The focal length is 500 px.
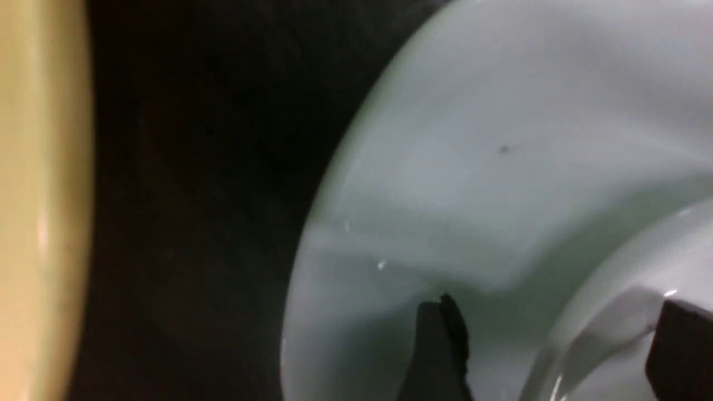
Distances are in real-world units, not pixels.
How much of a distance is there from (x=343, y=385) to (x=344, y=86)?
0.074 metres

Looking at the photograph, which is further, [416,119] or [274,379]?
[274,379]

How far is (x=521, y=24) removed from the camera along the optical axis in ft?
0.362

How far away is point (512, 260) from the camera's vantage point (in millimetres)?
129

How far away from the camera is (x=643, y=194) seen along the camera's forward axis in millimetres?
124

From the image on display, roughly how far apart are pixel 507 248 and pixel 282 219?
58 mm

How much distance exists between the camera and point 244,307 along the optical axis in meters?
0.141

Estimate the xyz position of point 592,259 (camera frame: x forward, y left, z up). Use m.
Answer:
(0.129, -0.057, -0.013)

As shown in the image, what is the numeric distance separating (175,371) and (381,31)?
4.40 inches

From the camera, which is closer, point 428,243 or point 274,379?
point 428,243

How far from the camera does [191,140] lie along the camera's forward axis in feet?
0.420

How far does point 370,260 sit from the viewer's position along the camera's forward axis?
0.123 m

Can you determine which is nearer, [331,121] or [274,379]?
[331,121]

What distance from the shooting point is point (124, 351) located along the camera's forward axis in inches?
5.85

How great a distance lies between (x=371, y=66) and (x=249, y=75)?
0.029 metres

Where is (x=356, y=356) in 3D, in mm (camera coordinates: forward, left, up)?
(125, 3, -36)

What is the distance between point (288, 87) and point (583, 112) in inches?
2.75

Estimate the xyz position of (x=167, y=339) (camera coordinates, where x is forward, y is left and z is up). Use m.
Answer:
(0.146, 0.058, -0.037)

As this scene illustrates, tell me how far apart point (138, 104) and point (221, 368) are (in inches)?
3.04

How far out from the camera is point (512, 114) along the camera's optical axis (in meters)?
0.119

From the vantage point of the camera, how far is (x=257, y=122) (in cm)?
12.5
